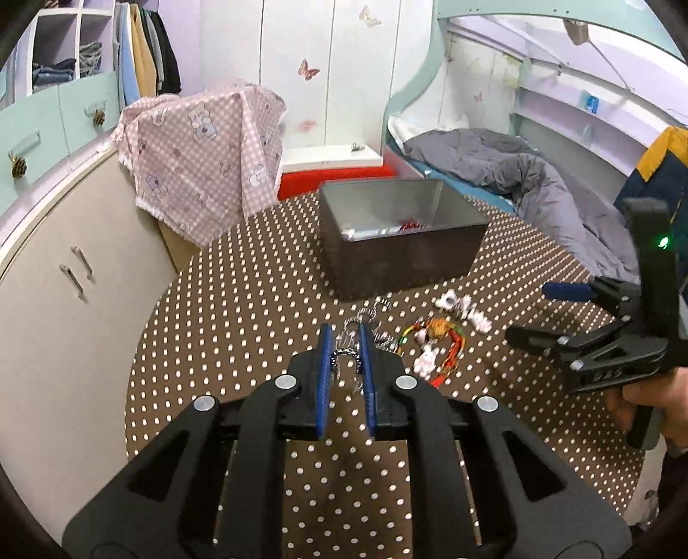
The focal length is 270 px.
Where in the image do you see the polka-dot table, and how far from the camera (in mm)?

(241, 310), 213 mm

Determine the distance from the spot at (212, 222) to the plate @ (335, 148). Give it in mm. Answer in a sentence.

I can't see the plate here.

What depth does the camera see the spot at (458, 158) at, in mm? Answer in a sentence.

That's 1169 mm.

